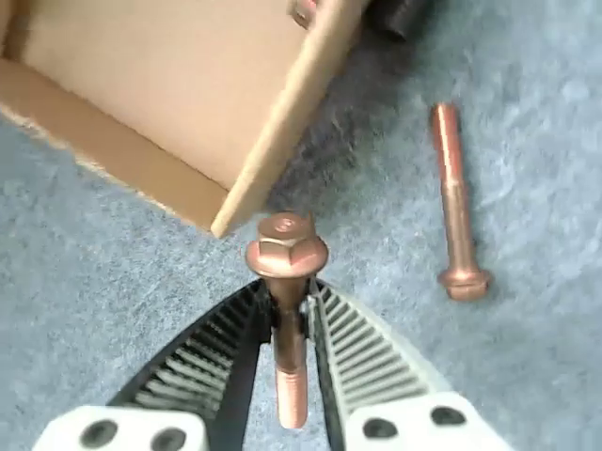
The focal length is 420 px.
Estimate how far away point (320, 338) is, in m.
0.105
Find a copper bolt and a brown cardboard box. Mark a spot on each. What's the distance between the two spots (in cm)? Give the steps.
Copper bolt: at (465, 281), depth ≈ 16.3 cm
Brown cardboard box: at (186, 99), depth ≈ 18.1 cm
Difference in the image plane ≈ 13.5 cm
Depth difference = 18.1 − 16.3 = 1.8 cm
Straight-line distance = √(difference in the image plane² + depth difference²) = √(13.5² + 1.8²) = 13.6 cm
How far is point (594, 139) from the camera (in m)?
0.156
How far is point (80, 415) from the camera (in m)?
0.075
